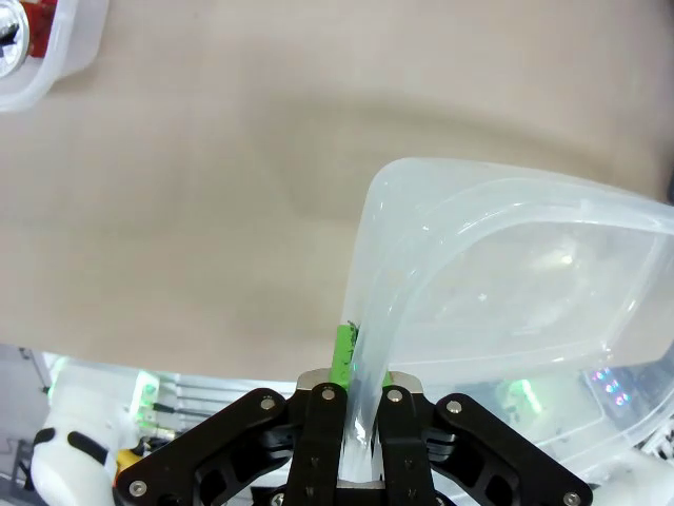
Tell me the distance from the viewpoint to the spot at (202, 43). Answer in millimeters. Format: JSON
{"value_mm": 234}
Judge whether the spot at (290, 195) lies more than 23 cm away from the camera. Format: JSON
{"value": true}
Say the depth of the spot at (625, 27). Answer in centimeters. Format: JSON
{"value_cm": 26.0}
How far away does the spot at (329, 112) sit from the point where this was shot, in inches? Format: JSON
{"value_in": 10.8}
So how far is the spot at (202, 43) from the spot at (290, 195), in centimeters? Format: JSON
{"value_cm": 13.8}
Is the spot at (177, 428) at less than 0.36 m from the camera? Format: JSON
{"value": false}
